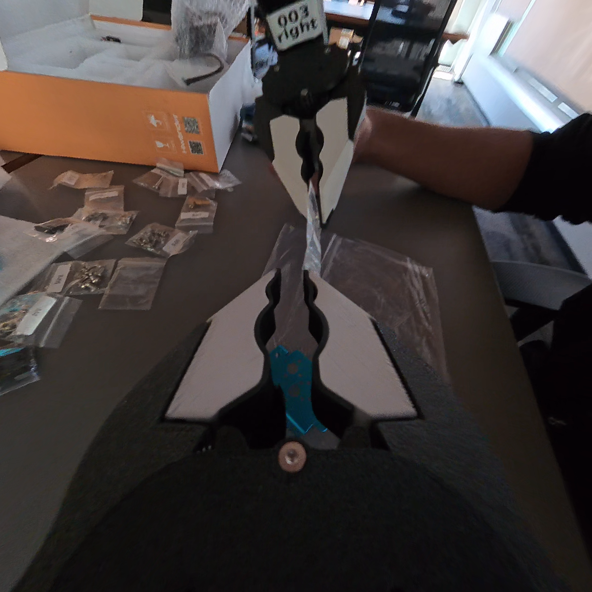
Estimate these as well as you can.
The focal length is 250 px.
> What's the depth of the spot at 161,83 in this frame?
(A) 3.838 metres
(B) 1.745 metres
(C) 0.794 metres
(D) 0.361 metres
D
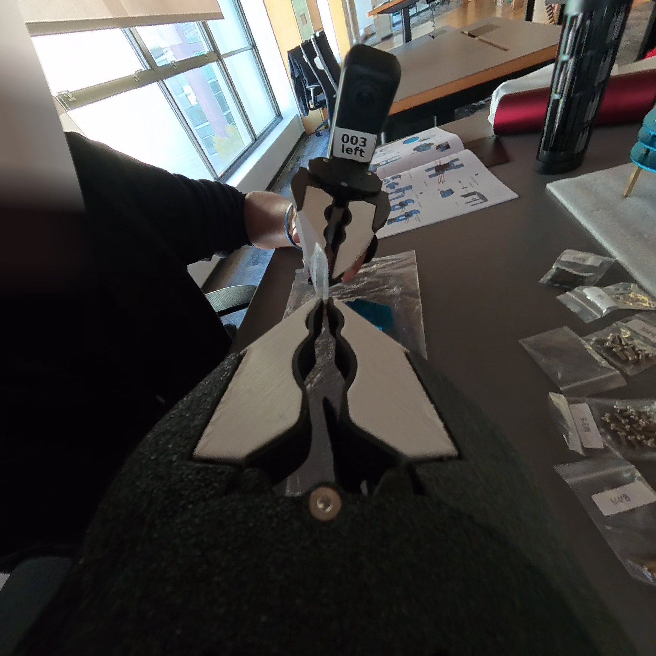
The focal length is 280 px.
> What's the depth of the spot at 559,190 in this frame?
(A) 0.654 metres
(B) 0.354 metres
B
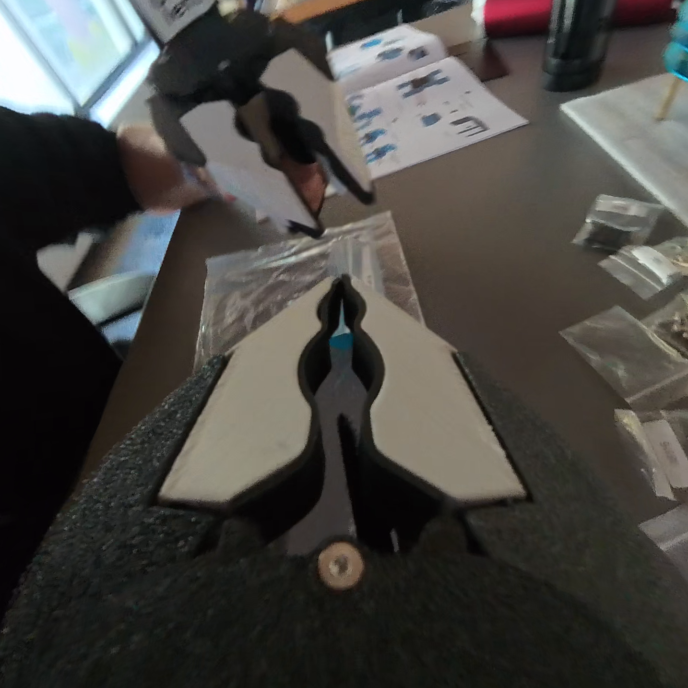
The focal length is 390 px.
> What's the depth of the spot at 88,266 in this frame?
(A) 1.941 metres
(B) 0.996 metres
A
